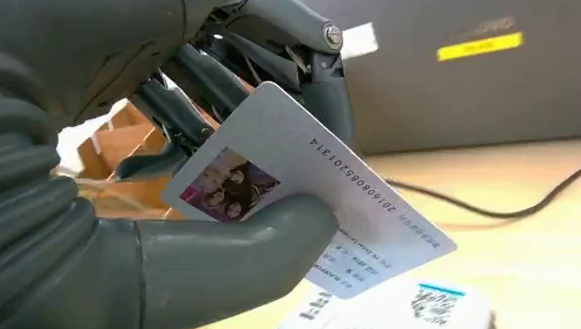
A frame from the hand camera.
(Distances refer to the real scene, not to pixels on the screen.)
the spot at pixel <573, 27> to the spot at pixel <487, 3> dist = 78 millimetres
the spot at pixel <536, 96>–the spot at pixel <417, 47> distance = 130 millimetres
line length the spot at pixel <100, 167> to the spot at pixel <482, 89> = 436 millimetres
